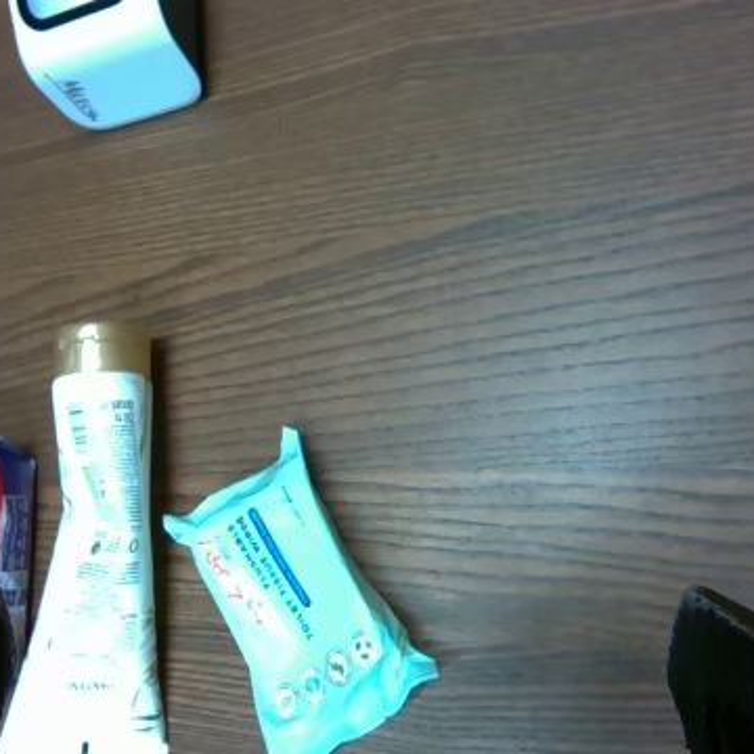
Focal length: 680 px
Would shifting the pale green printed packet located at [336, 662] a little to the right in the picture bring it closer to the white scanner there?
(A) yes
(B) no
B
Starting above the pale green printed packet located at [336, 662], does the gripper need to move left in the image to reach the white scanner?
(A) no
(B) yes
B
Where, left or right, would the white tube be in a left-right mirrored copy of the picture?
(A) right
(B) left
A
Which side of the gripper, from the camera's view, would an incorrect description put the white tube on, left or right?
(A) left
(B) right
B
